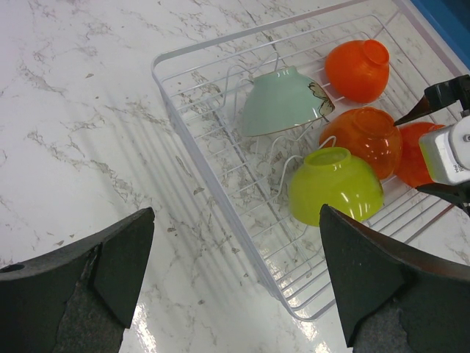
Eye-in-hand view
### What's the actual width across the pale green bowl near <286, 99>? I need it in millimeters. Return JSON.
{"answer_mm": 94}

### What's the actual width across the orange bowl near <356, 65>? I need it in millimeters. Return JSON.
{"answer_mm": 97}

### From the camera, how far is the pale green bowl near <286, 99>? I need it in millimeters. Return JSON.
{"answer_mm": 321}

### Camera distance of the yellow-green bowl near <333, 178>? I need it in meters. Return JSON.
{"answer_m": 0.308}

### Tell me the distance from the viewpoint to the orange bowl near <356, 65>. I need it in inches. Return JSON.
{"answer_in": 17.4}

